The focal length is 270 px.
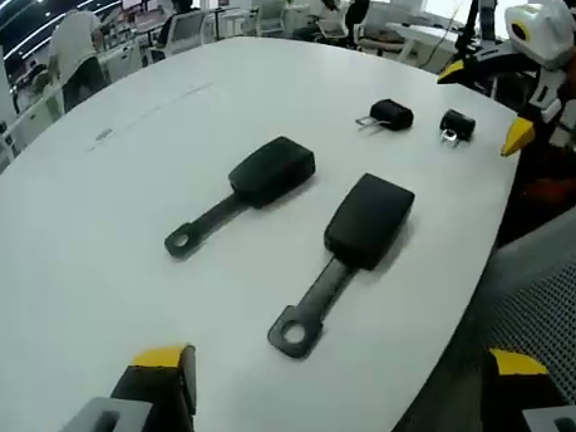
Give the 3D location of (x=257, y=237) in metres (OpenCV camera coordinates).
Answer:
(-0.025, 0.018, 0.215)

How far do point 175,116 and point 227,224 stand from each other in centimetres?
26.3

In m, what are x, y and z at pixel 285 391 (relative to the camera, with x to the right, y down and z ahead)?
(-0.006, 0.104, 0.136)

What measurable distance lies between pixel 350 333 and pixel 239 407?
8.7 cm

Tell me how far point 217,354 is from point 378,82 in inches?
19.98

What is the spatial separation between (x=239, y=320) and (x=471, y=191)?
0.262 meters

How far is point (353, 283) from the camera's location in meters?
0.183

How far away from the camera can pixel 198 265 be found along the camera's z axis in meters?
0.200

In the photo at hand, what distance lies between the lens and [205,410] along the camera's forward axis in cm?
12.7

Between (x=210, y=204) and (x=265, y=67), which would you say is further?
(x=265, y=67)

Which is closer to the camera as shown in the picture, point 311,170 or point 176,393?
point 176,393

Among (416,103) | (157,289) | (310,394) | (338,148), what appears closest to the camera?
(310,394)

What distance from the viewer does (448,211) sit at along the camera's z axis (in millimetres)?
222

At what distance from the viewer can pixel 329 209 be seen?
0.757ft

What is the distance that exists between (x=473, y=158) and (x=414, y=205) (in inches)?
5.80

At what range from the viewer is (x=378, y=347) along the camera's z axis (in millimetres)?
149

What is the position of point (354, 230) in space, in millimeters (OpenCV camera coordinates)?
(47, 10, 186)

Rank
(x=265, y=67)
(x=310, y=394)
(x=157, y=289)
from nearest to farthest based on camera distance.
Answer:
(x=310, y=394) → (x=157, y=289) → (x=265, y=67)

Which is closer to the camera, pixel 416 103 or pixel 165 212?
pixel 165 212

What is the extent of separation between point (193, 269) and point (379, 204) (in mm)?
153

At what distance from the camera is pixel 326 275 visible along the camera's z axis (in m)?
0.184

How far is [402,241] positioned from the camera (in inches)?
8.00

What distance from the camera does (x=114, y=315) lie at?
171 millimetres
